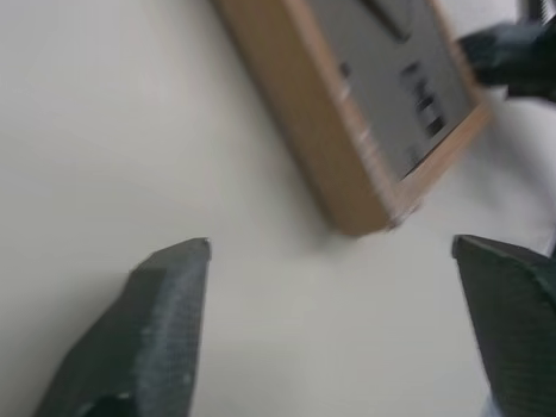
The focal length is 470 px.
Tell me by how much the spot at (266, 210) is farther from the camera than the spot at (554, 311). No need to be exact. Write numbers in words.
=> eight centimetres
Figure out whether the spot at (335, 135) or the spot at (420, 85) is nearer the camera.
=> the spot at (335, 135)
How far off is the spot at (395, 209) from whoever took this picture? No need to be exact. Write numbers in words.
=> fourteen centimetres
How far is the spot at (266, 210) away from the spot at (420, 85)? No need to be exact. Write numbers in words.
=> nine centimetres
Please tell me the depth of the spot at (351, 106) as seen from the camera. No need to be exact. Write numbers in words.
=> fourteen centimetres
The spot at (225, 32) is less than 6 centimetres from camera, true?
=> no
